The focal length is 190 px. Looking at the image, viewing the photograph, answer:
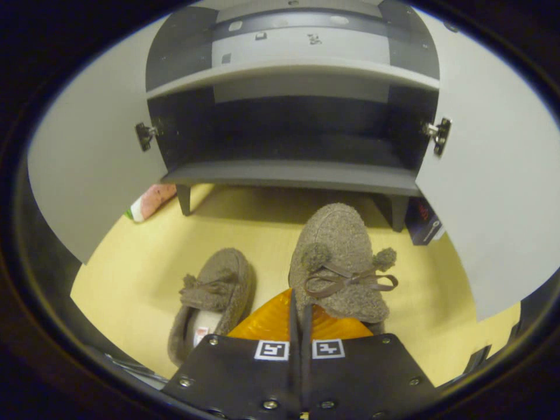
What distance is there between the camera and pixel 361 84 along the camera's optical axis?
0.345 meters

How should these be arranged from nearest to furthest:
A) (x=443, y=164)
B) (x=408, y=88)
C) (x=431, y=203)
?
1. (x=443, y=164)
2. (x=431, y=203)
3. (x=408, y=88)

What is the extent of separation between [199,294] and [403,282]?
27.0 cm

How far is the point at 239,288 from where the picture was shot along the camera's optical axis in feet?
0.637

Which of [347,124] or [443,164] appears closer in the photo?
[443,164]

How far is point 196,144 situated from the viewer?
1.252 ft

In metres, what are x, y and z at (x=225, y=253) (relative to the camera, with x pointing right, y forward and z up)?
(-0.073, 0.232, -0.064)

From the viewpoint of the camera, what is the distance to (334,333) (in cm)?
7.5

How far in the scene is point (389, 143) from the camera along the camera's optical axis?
0.371 meters

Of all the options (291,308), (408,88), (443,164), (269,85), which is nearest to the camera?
(291,308)

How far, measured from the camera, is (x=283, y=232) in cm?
31.6

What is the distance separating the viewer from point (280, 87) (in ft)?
1.302

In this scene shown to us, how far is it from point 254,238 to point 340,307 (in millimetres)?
225

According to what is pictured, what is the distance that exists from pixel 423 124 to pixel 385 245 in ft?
0.774

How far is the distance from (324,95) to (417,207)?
38.6 cm

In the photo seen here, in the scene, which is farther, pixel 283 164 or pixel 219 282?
pixel 283 164

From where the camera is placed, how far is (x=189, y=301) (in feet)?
0.496

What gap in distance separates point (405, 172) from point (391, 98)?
24.9cm

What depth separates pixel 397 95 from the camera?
268 millimetres

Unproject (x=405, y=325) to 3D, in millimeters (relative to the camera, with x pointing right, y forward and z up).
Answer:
(158, 155, -173)

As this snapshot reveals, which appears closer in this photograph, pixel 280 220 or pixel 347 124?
pixel 280 220

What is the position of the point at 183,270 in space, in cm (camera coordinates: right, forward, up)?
(-15.8, 25.7, -10.9)

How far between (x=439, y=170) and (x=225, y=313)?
0.999 ft
